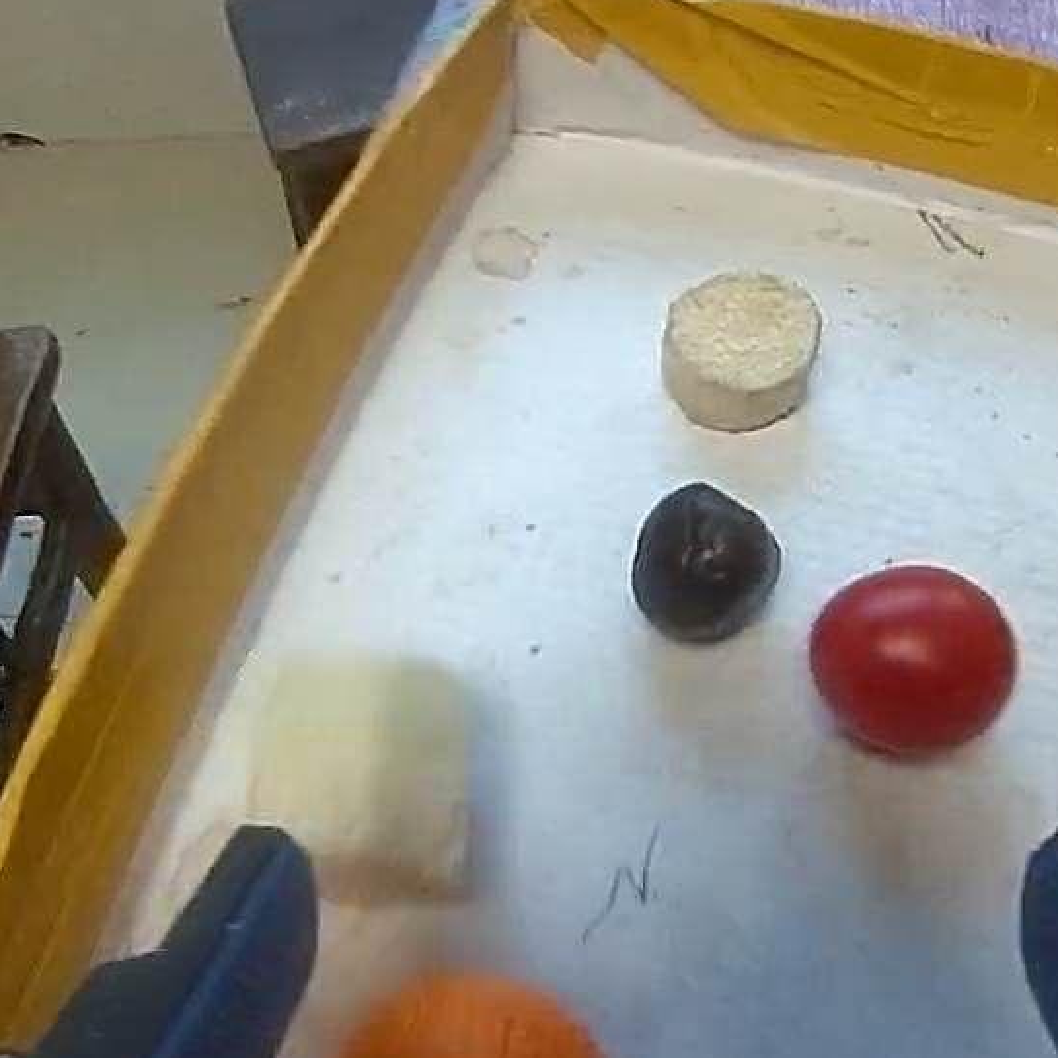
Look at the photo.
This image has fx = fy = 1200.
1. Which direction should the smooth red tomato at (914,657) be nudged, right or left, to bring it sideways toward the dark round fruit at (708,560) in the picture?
left
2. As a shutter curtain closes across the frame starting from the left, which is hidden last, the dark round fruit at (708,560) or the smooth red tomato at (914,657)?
the smooth red tomato
